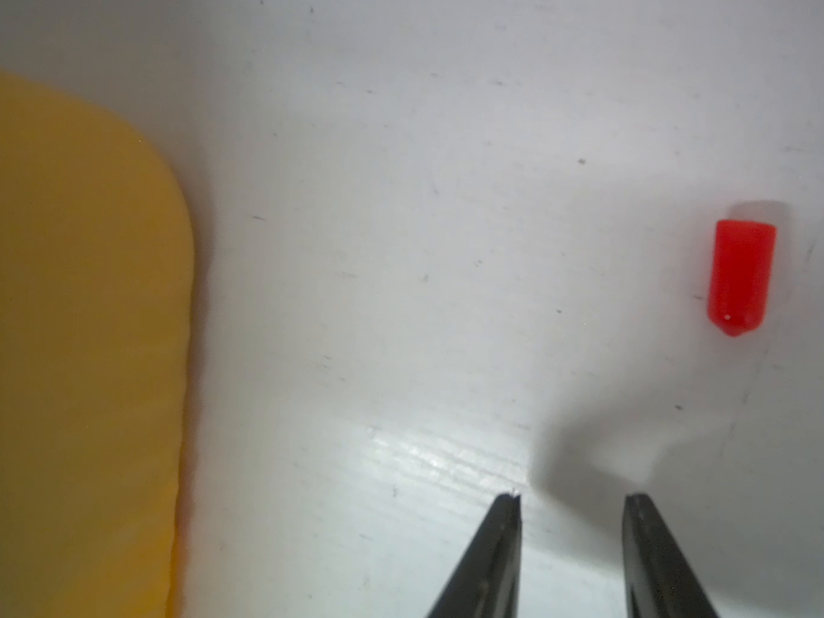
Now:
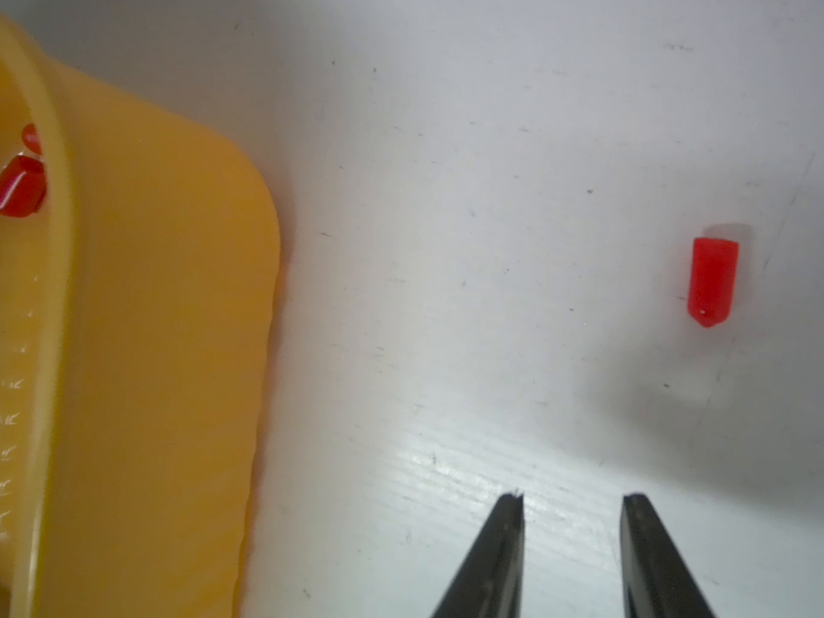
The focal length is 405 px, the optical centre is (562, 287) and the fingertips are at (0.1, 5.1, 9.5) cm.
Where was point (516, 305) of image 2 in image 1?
[491, 305]
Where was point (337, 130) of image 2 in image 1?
[267, 88]
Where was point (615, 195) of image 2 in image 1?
[614, 165]
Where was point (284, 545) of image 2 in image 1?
[223, 589]
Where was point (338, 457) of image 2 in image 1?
[281, 487]
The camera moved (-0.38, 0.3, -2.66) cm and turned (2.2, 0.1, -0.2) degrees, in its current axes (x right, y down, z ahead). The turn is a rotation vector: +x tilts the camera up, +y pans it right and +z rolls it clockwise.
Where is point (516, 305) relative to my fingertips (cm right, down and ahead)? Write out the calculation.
Same point in image 1: (491, 305)
Lens distortion: small
Without the rotation = (491, 305) rotated by (-2.2, -0.1, 0.2) degrees = (490, 320)
Disparity in x = 490 - 516 = -26 px
Pixels from centre = 490 - 562 = -72 px
Depth = (focal length * move right - pixels from centre * move ahead) / disparity = (405 * (-0.38) - (-72) * (-2.66)) / (-26) = (-153.9 - 191.52) / (-26) = -345.42 / (-26) = 13.3 cm
Right of the camera = (x - centre x) * depth / focal length = (516 - 562) * 13.3 / 405 = -1.5 cm
Down from the camera = (y - centre y) * depth / focal length = (305 - 287) * 13.3 / 405 = 0.6 cm
Offset = (right, down, depth) - fingertips = (-1.5, 0.6, 13.3) - (0.1, 5.1, 9.5) = (-1.6, -4.5, 3.8) cm
Would the fingertips close on that exact spot? no
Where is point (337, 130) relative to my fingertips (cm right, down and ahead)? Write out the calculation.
Same point in image 1: (267, 88)
Lens distortion: small
Without the rotation = (267, 88) rotated by (-2.2, -0.1, 0.2) degrees = (272, 106)
Disparity in x = 272 - 337 = -65 px
Pixels from centre = 272 - 562 = -290 px
Depth = (focal length * move right - pixels from centre * move ahead) / disparity = (405 * (-0.38) - (-290) * (-2.66)) / (-65) = (-153.9 - 771.4) / (-65) = -925.3 / (-65) = 14.2 cm
Right of the camera ≈ -7.9 cm
Down from the camera ≈ -5.1 cm
Offset = (right, down, depth) - fingertips = (-7.9, -5.1, 14.2) - (0.1, 5.1, 9.5) = (-8.0, -10.2, 4.7) cm
Would the fingertips close on that exact spot? no
